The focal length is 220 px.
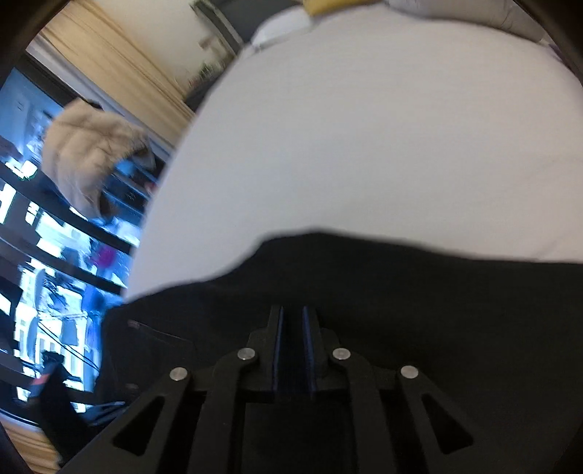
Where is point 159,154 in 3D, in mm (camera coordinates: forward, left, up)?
(1221, 915, 653)

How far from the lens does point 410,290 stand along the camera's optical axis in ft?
0.414

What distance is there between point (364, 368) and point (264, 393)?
3.8 centimetres

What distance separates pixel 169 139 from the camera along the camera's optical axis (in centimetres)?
127.6

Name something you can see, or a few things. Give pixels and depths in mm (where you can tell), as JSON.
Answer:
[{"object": "beige garment", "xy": [91, 149]}, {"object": "window", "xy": [54, 255]}, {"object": "dark cloth", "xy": [400, 291], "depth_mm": 128}]

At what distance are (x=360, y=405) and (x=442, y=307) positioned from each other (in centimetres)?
9.2

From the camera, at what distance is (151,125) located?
1.125 m

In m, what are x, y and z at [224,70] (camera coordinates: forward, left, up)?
(1.132, 0.484, 1.256)

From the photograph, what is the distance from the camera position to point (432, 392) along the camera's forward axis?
56 mm

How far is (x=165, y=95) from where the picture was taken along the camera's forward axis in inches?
46.25

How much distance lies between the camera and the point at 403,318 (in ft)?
0.388

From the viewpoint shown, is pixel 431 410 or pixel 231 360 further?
pixel 231 360

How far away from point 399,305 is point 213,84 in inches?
66.46

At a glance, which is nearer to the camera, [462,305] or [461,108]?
[462,305]

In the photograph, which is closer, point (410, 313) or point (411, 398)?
point (411, 398)

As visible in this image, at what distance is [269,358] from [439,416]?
70mm

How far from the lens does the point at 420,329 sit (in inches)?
4.38

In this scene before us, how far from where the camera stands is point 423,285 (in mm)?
124
